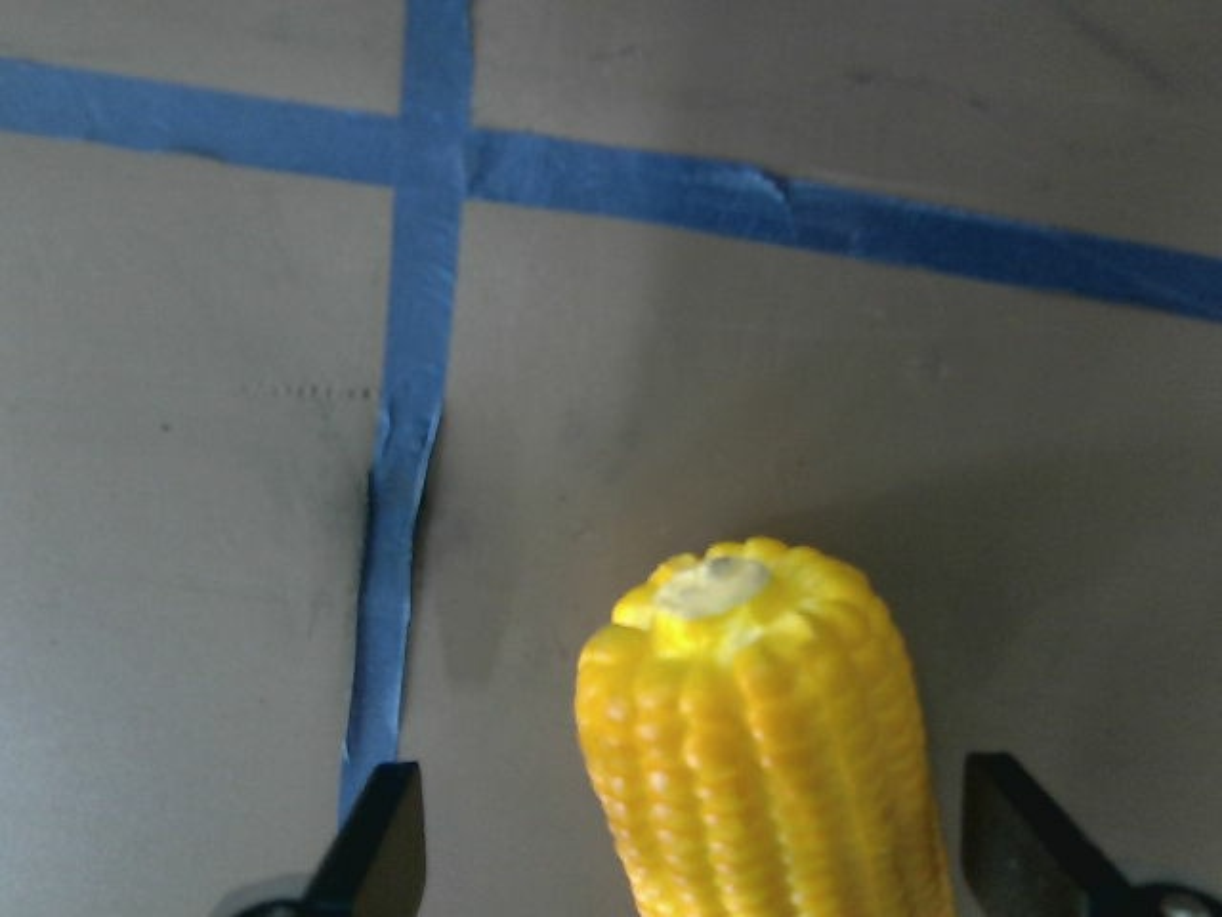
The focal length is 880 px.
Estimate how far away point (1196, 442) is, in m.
0.150
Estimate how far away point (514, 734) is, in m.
0.168
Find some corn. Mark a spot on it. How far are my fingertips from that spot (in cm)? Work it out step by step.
Where the fingertips would meet: pixel (684, 779), depth: about 16.0 cm
Corn: pixel (753, 734), depth: about 11.4 cm
Forward = object depth - fingertip depth = 11.4 - 16.0 = -4.6 cm
Right of the fingertips: about 0.5 cm
Down from the fingertips: about -2.3 cm
Distance = sqrt(forward^2 + right^2 + down^2) = sqrt((-4.6)^2 + 0.5^2 + (-2.3)^2) = 5.2 cm
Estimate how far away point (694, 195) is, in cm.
13.3
